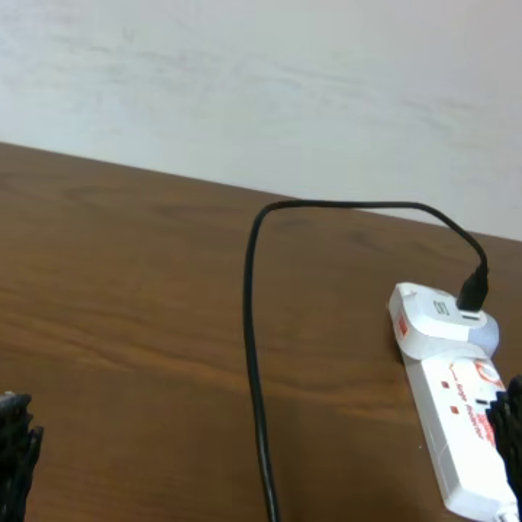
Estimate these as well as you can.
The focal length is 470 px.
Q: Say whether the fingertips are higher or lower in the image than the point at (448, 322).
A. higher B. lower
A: B. lower
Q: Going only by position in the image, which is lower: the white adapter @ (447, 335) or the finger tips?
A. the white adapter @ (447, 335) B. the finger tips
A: B. the finger tips
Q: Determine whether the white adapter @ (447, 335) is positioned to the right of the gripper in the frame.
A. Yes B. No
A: A. Yes
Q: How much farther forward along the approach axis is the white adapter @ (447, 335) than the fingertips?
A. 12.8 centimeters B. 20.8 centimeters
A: B. 20.8 centimeters
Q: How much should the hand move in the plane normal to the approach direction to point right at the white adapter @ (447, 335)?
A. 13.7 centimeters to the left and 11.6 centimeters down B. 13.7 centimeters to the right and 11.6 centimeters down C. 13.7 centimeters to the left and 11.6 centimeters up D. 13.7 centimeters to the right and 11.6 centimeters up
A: B. 13.7 centimeters to the right and 11.6 centimeters down
